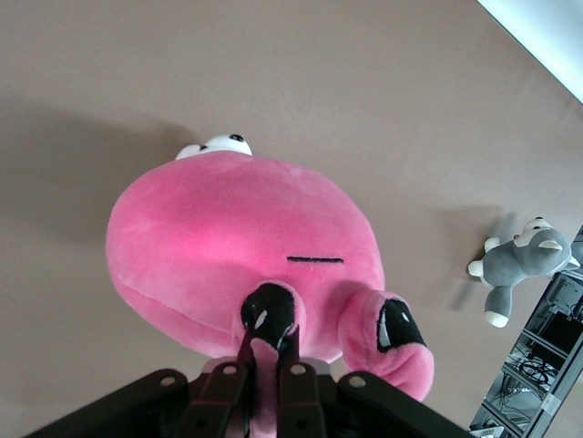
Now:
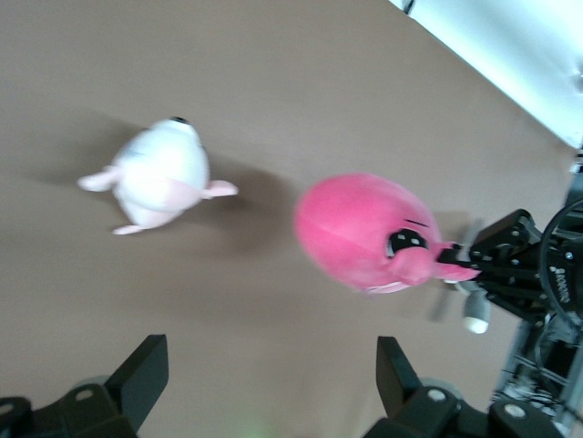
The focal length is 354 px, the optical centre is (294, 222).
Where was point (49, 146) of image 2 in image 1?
[94, 149]
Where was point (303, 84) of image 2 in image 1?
[353, 77]
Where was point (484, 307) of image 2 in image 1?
[507, 304]
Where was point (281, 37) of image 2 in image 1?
[334, 25]
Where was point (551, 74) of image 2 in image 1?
out of view
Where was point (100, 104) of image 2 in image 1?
[145, 103]
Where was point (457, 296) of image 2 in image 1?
[481, 289]
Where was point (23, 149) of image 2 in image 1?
[68, 152]
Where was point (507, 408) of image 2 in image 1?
on the gripper
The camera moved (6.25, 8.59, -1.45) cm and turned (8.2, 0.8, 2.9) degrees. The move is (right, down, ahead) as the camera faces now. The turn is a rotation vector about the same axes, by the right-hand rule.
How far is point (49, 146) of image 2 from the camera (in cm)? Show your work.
Same point in image 1: (94, 149)
Lens distortion: small
Without the rotation = (94, 149) rotated by (-8.2, -0.8, -2.9) degrees = (89, 210)
Parallax in y = 210 - 146 = 64 px
Pixels from centre = 210 - 222 = -12 px
Depth = (focal length * move down - pixels from centre * move ahead) / parallax = (354 * 8.59 - (-12) * (-1.45)) / 64 = (3040.86 - 17.4) / 64 = 3023.46 / 64 = 47.2 cm
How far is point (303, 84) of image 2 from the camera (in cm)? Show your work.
Same point in image 1: (353, 77)
Lens distortion: small
Without the rotation = (353, 77) rotated by (-8.2, -0.8, -2.9) degrees = (340, 131)
Parallax in y = 131 - 84 = 47 px
Pixels from centre = 131 - 222 = -91 px
Depth = (focal length * move down - pixels from centre * move ahead) / parallax = (354 * 8.59 - (-91) * (-1.45)) / 47 = (3040.86 - 131.95) / 47 = 2908.91 / 47 = 61.9 cm
